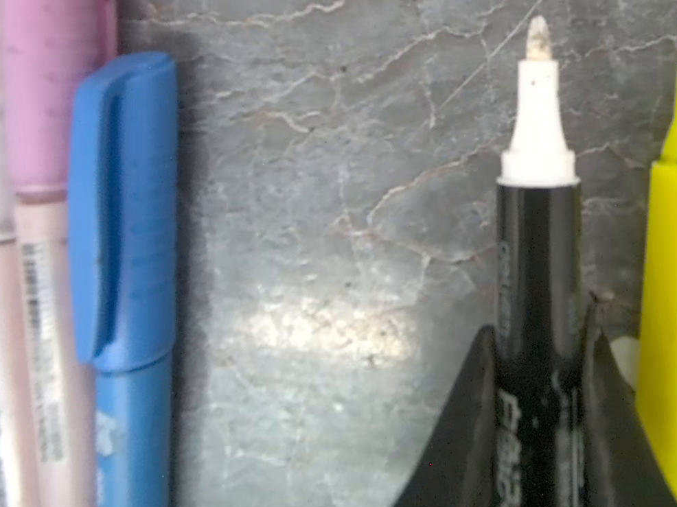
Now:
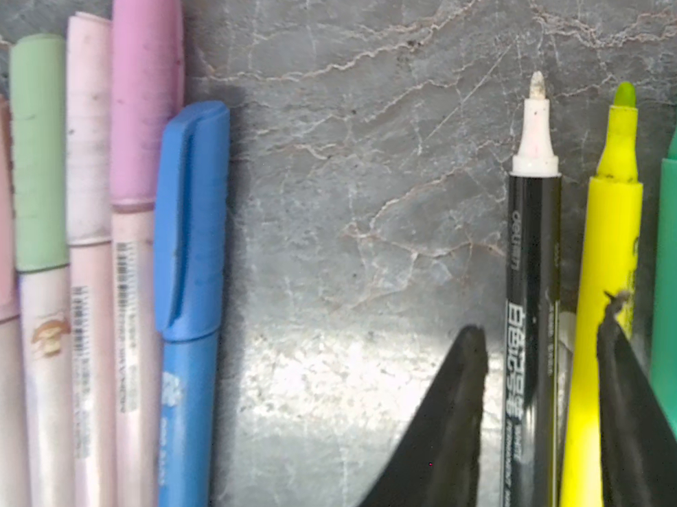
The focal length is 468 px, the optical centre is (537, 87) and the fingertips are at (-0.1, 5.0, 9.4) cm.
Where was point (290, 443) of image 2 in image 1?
[270, 492]
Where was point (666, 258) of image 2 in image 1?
out of view
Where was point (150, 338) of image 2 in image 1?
[75, 369]
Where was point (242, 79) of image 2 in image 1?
[193, 24]
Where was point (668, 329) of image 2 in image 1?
out of view
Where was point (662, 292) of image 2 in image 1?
out of view
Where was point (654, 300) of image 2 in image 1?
out of view
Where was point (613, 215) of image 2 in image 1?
out of view
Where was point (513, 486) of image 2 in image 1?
out of view
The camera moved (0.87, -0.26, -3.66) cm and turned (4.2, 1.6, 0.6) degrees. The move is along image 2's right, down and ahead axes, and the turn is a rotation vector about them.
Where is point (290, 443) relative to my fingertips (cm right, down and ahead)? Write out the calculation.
Match in image 1: (270, 492)
Lens distortion: small
With the camera's turn undone = (270, 492) rotated by (-4.2, -1.6, -0.6) degrees = (237, 567)
Parallax in y = 567 − 443 = 124 px
Pixels from centre = 567 − 87 = 480 px
Depth = (focal length × move down − pixels from centre × move ahead) ÷ parallax = (468 × (-0.26) − 480 × (-3.66)) ÷ 124 = (-121.68 − (-1756.8)) ÷ 124 = 1635.12 ÷ 124 = 13.2 cm
Right of the camera ≈ -7.0 cm
Down from the camera ≈ 9.4 cm
Offset = (right, down, depth) − fingertips = (-7.0, 9.4, 13.2) − (-0.1, 5.0, 9.4) = (-6.9, 4.4, 3.8) cm
Between the fingers? no
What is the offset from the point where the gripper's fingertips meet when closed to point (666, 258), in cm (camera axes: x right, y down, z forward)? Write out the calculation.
Match in image 1: out of view, so can't triangulate
Estimated depth ≈ 12.7 cm
Right of the camera ≈ 3.5 cm
Down from the camera ≈ 4.3 cm
Offset = (right, down, depth) − fingertips = (3.5, 4.3, 12.7) − (-0.1, 5.0, 9.4) = (3.6, -0.7, 3.3) cm
Between the fingers? no
